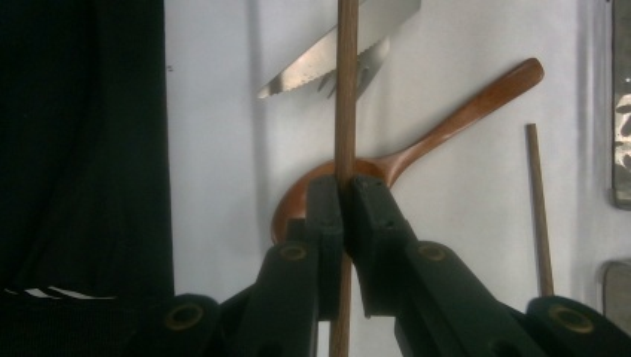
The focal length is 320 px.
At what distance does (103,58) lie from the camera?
183 millimetres

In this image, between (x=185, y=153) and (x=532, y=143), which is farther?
(x=532, y=143)

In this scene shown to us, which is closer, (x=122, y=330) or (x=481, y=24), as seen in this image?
(x=481, y=24)

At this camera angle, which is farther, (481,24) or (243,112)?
(481,24)

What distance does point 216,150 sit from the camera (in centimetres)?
16.4

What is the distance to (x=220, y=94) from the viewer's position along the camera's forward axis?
16.3 centimetres

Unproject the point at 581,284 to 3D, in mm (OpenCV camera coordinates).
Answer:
(173, 69, 208)

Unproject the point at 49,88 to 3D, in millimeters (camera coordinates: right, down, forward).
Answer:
(-141, -48, 171)

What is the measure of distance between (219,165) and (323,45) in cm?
7.8

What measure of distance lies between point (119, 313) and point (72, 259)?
0.059 meters

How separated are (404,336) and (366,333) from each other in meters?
0.129

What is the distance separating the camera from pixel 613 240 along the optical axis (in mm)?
211

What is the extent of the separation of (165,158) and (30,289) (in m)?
0.151

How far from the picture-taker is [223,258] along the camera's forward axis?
167 millimetres

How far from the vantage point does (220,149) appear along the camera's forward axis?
6.48 inches

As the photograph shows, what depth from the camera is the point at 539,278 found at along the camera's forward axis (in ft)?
0.665

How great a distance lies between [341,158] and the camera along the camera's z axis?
92mm

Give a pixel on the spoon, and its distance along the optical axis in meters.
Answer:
(415, 152), 0.171 meters
